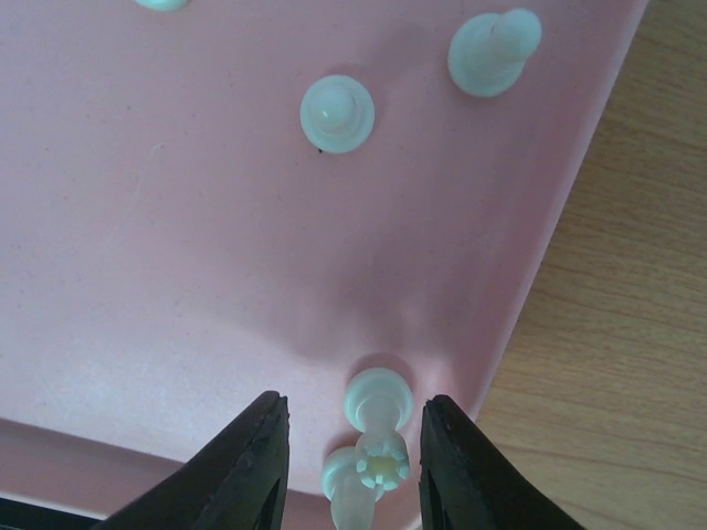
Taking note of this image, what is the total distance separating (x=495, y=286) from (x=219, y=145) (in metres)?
0.072

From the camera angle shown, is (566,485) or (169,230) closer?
(169,230)

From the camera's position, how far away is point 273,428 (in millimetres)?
81

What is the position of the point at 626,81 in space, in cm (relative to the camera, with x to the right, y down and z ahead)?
(6.1, -4.1, 9.5)

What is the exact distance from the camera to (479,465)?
0.205 ft

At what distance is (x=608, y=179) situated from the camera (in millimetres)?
101

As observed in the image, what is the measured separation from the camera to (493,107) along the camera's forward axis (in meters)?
0.095

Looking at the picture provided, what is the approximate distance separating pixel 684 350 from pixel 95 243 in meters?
0.152

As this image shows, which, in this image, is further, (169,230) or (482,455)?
(169,230)

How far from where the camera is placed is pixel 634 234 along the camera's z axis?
0.341 feet

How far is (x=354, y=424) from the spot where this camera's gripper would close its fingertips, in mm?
17

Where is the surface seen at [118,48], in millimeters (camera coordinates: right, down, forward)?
(-51, -47, 93)

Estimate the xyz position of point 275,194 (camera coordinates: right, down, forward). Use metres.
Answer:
(-0.018, -0.016, 0.101)

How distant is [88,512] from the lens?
4.28 inches

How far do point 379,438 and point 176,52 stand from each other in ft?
0.310

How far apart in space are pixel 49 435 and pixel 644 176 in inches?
6.55

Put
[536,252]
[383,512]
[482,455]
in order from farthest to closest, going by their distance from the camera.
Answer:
[383,512] > [536,252] > [482,455]

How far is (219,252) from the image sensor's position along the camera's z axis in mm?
104

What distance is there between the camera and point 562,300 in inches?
4.28

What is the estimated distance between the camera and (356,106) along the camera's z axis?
9.0cm

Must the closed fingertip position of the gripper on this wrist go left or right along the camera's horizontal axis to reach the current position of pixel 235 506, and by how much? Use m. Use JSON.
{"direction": "left", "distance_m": 0.018}

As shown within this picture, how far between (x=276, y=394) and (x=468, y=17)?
0.292 ft

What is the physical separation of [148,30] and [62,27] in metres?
0.019

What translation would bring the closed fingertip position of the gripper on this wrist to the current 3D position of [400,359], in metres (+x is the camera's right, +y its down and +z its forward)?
(0.011, -0.009, 0.016)

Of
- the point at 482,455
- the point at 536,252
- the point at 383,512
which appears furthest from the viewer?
the point at 383,512

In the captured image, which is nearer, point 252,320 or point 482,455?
point 482,455

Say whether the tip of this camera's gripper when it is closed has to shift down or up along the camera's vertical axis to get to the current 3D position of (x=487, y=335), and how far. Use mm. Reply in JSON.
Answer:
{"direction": "up", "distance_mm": 17}
